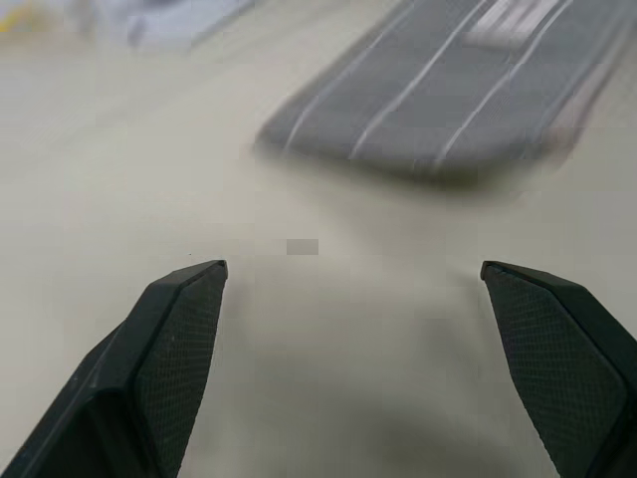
Which sits in front relative to the camera, the surface at <606, 35> or the surface at <133, 53>?
(A) the surface at <133, 53> (B) the surface at <606, 35>
B
Please verify whether the lens is less than 30 cm from the surface at <372, 71>.
(A) No (B) Yes
B
Is the surface at <183, 341> nearer to the camera than the surface at <203, 26>, or the other way round?
(A) the surface at <203, 26> (B) the surface at <183, 341>
B
Report the point-to-point distance between the surface at <590, 80> and the surface at <203, 26>.
(A) 13.4 cm (B) 26.2 cm
B
